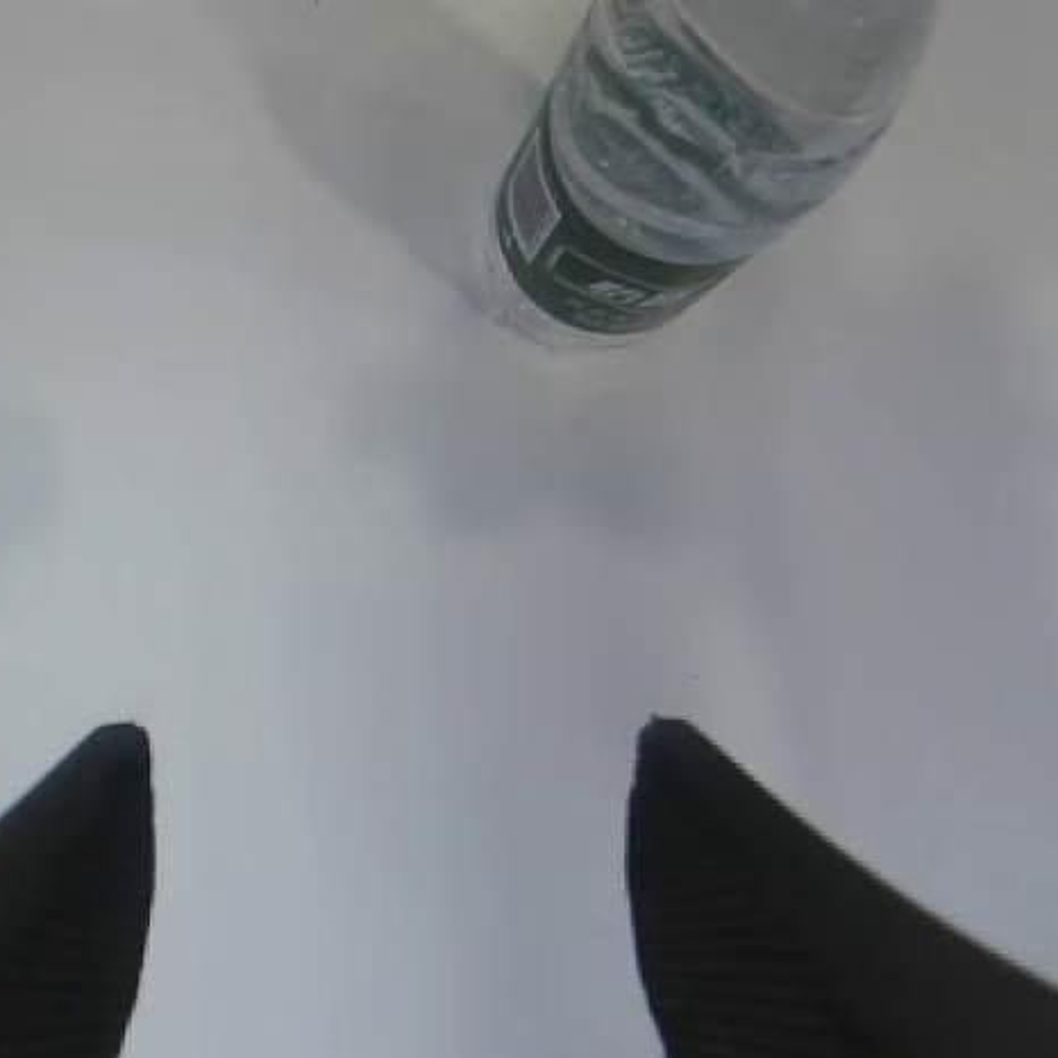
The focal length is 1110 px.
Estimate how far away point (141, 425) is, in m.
0.28
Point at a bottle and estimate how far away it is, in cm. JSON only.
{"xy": [698, 123], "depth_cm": 18.7}
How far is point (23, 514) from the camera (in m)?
0.28
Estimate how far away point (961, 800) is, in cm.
29.4
